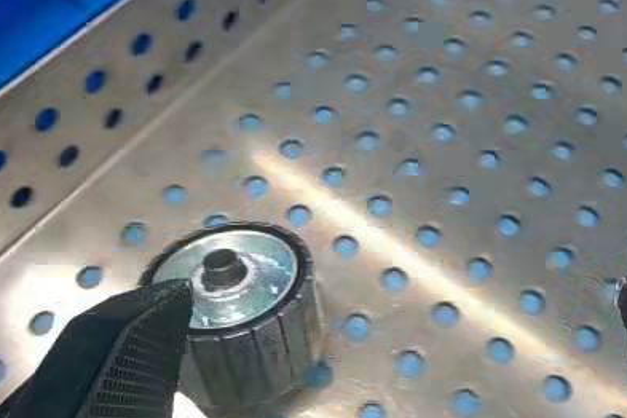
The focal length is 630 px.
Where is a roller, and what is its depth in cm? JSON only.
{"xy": [238, 307], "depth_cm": 14.0}
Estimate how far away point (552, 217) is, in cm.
18.8
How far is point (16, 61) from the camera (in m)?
0.151
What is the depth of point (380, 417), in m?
0.158
